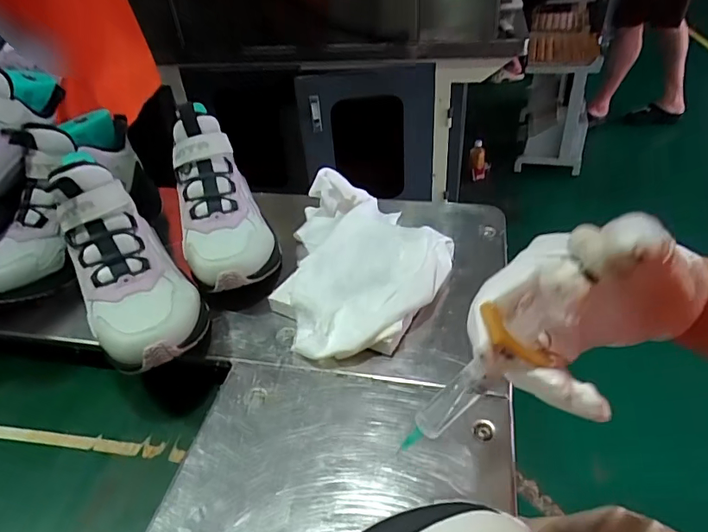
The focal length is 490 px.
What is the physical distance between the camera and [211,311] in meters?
0.484

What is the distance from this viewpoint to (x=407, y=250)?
1.641 ft

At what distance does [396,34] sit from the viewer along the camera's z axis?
1293mm

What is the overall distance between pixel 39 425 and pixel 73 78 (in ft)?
2.167

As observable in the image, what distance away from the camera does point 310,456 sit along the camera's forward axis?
0.356 metres

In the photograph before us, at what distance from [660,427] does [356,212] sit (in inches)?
17.06

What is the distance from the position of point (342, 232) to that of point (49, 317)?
33.4 cm

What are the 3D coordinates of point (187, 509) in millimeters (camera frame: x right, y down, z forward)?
(-112, 164, 330)

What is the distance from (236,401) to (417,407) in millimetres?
146

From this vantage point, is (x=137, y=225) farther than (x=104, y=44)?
No

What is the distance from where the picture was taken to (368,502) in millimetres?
325

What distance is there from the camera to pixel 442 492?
13.02 inches

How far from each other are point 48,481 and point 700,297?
0.485 metres

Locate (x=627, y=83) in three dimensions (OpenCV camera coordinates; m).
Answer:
(1.383, -0.924, 2.477)

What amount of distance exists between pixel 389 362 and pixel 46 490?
293 mm

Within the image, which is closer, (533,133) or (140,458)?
(140,458)

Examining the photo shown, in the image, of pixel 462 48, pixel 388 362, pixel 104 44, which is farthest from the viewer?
pixel 462 48

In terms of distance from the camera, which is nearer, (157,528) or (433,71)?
(157,528)

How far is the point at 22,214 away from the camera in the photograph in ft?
1.650

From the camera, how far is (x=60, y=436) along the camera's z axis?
0.424m

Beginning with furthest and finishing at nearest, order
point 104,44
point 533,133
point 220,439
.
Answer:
point 533,133 → point 104,44 → point 220,439

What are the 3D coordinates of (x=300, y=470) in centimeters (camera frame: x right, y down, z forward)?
(-3.8, 14.6, 34.9)

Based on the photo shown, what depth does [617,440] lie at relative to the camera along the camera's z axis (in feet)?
1.901
